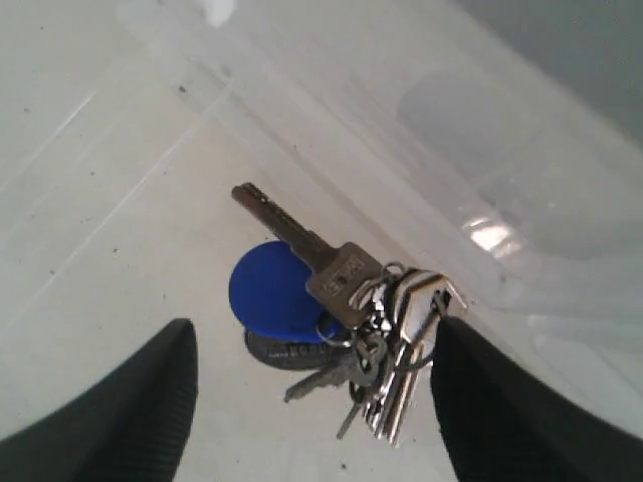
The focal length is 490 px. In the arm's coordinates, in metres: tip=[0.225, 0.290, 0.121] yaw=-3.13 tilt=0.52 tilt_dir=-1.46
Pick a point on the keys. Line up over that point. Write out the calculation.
Keys: pixel (347, 281)
Going straight down, the gripper lands at: (321, 342)
Error right in the image ≈ 0.008 m
Error up in the image ≈ 0.018 m
Image right, in the arm's axes = (cos(yaw), sin(yaw)) = (cos(-3.13), sin(-3.13)) = (-1.000, -0.012)
Image up, in the arm's axes = (-sin(yaw), cos(yaw)) = (0.012, -1.000)
Move = error right × image right + error up × image up = 0.008 × (-1.000, -0.012) + 0.018 × (0.012, -1.000) = (-0.008, -0.018) m
Goal = tip + move = (0.225, 0.290) + (-0.008, -0.018) = (0.217, 0.272) m
Length of the move = √((-0.008)² + (-0.018)²) = 0.01970 m
Lined up before the move (within 0.02 m)? 0.01970 < 0.02, so yes
